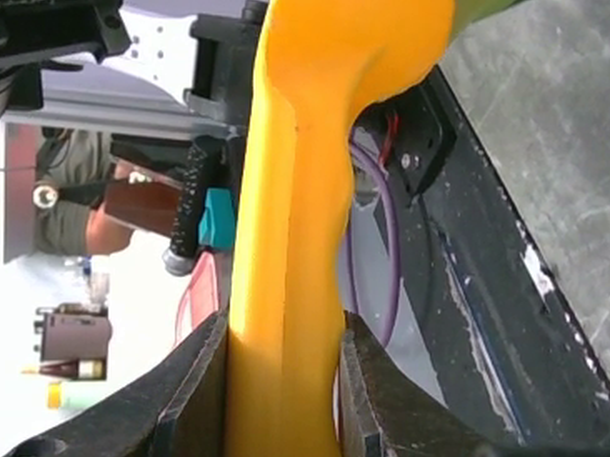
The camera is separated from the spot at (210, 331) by 12.5 centimeters.
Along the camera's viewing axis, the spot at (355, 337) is 12.0 centimeters out.
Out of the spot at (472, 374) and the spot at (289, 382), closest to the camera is the spot at (289, 382).
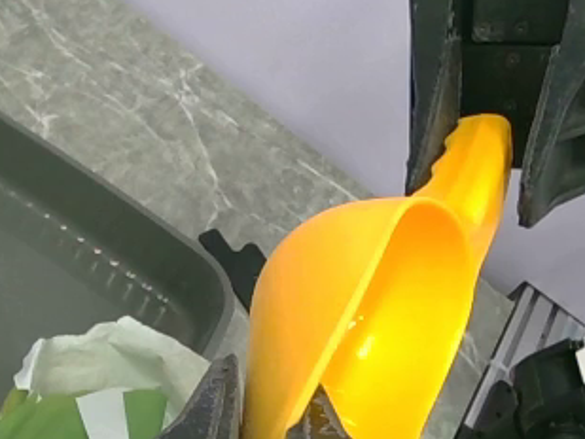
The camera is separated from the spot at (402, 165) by 92.2 centimeters.
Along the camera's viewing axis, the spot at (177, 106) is 86.2 centimeters out.
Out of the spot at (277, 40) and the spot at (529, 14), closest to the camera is the spot at (529, 14).
